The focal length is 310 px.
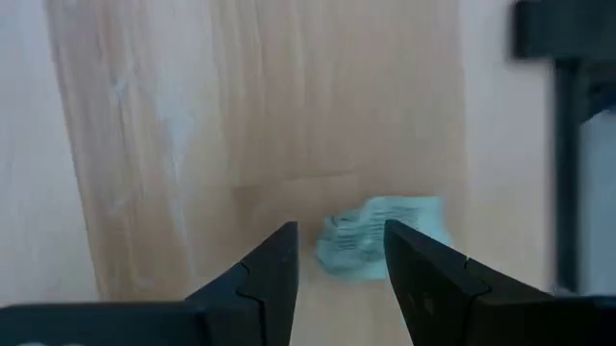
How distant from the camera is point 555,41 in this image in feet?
0.457

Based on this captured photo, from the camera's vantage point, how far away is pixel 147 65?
0.103 meters

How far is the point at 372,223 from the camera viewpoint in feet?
0.410

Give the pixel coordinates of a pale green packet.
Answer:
(380,238)

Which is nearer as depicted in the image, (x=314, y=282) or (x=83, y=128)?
(x=83, y=128)

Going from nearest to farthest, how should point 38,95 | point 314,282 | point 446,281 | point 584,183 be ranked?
1. point 446,281
2. point 38,95
3. point 314,282
4. point 584,183

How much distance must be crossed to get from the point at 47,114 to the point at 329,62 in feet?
0.313

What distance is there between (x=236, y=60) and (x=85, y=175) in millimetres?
63

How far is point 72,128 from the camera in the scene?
99 mm

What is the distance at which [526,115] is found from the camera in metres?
0.143

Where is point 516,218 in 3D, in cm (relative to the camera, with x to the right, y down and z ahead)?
(9.8, 2.0, 14.8)

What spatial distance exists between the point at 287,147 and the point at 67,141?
0.072 m

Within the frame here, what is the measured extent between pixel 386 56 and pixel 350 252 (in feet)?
0.259

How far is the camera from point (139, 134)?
0.104 metres

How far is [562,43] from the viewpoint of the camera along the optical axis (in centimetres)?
14.1

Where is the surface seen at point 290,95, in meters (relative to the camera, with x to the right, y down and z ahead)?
(-0.008, -0.030, 0.115)

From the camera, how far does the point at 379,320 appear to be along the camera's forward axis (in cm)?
13.5

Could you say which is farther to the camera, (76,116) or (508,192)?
(508,192)
